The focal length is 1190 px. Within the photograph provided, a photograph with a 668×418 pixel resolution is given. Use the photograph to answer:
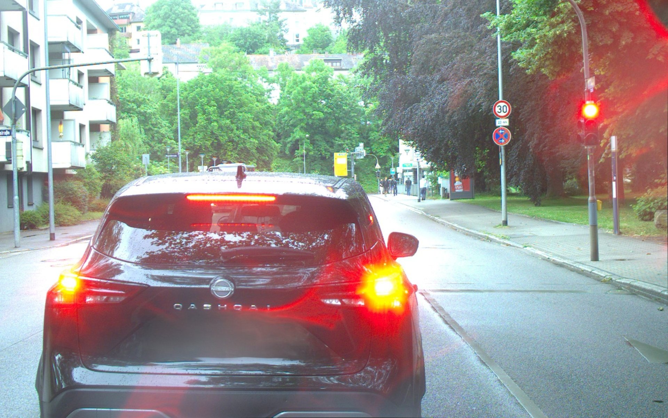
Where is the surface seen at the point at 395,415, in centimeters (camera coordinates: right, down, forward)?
(27, 90, 515)

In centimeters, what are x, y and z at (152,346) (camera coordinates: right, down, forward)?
(-78, 61, 520)

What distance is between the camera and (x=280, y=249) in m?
5.18

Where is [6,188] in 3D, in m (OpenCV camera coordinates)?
(-11.92, -0.58, 43.66)

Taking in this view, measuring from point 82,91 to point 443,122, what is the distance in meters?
16.4

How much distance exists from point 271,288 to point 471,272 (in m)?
16.4

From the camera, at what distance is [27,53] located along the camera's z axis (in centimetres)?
4116

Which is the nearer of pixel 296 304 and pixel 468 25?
pixel 296 304

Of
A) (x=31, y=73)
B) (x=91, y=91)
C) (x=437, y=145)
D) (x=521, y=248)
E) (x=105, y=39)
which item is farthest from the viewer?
(x=105, y=39)

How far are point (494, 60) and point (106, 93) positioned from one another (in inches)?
1187

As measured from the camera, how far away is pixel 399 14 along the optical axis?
205 ft

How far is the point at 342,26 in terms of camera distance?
6416cm

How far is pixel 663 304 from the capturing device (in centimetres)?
1621

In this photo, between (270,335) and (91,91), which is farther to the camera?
(91,91)

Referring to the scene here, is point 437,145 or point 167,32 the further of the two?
point 437,145

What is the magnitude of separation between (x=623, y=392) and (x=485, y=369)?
60.6 inches

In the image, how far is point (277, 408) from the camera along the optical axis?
5.08 meters

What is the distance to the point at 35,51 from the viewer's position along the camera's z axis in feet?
156

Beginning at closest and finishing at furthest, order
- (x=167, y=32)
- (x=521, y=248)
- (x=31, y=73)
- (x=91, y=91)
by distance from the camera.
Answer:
(x=521, y=248) < (x=167, y=32) < (x=31, y=73) < (x=91, y=91)

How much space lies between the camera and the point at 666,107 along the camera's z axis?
124 feet

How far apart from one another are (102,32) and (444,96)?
77.6ft

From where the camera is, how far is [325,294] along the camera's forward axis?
17.0 feet

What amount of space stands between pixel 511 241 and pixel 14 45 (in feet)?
59.2
